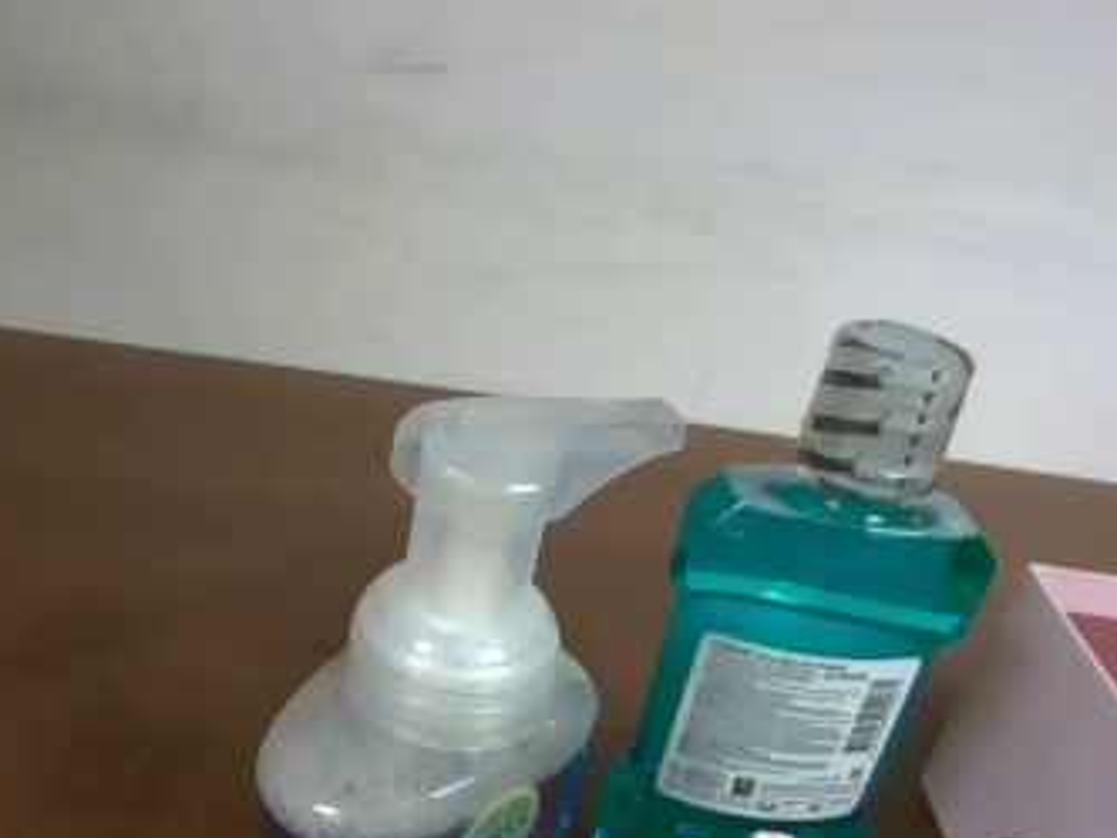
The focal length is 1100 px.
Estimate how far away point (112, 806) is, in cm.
32.6
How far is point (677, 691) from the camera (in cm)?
28.7
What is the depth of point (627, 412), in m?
0.209
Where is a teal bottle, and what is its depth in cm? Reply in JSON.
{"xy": [788, 671], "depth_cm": 27.3}
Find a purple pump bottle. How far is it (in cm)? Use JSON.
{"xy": [415, 822], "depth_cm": 20.5}
